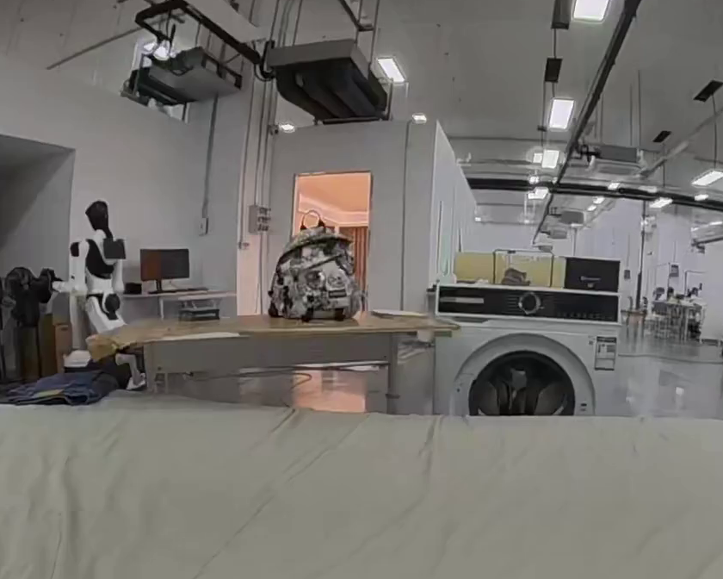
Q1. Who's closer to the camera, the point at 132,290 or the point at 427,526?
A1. point at 427,526

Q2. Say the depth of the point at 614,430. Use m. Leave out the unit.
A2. 0.82

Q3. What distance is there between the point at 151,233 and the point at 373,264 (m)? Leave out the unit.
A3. 2.94

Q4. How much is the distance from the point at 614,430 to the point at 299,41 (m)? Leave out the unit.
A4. 7.55

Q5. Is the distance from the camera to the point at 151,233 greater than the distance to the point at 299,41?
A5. no

